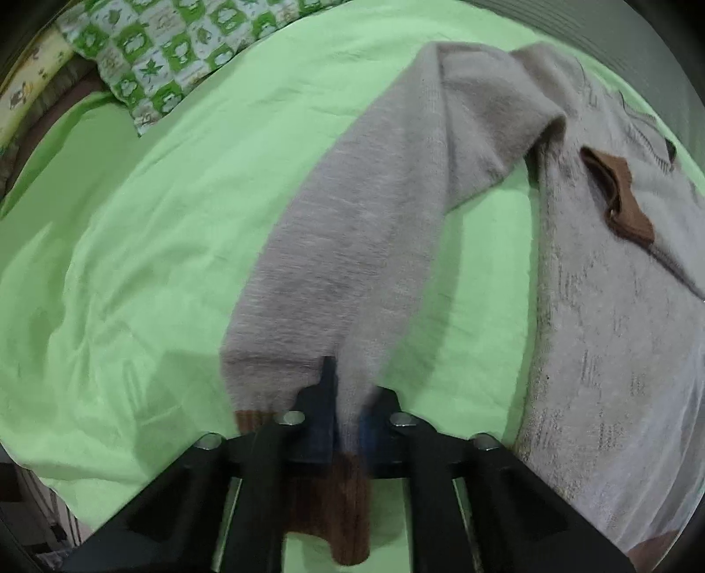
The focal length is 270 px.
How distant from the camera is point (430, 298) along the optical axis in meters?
0.121

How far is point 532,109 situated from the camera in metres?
0.116

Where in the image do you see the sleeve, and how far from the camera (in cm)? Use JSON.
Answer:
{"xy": [353, 247], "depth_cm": 12.1}

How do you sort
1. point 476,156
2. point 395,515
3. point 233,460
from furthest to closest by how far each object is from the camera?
point 476,156, point 395,515, point 233,460

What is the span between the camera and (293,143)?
148mm

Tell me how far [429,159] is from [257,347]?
4.89 inches

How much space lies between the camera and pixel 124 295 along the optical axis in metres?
0.129

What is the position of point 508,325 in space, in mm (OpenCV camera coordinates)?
(78, 14, 116)

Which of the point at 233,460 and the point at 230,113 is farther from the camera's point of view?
the point at 230,113

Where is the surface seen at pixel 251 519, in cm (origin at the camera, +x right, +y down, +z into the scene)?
(-2.1, 4.9, 4.1)

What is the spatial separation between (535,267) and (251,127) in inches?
7.95

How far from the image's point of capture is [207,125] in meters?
0.163

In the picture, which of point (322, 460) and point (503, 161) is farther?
point (503, 161)

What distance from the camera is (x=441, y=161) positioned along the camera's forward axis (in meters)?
0.122

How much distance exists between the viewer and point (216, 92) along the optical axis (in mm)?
178

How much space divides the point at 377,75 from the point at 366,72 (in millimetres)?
11

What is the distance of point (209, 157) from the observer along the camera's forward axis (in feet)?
0.496
